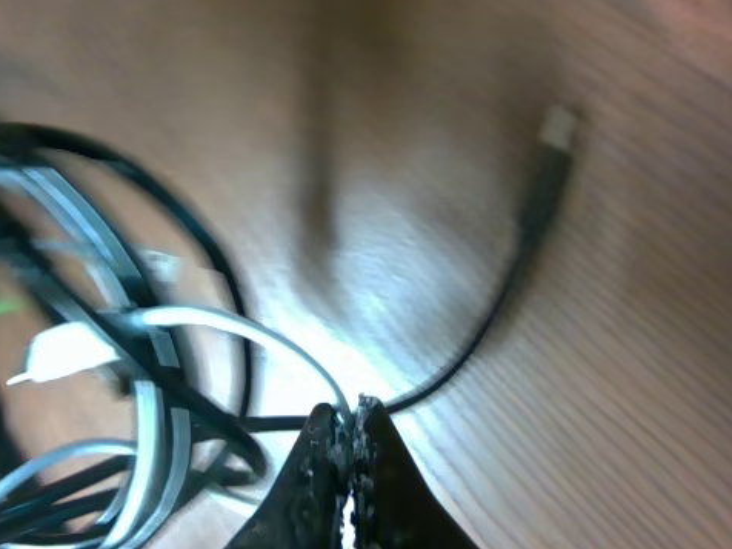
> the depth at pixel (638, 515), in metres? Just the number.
0.173
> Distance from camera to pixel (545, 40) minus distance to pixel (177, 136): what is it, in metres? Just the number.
-0.065
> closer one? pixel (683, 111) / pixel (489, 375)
pixel (683, 111)
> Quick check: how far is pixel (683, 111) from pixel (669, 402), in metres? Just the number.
0.093
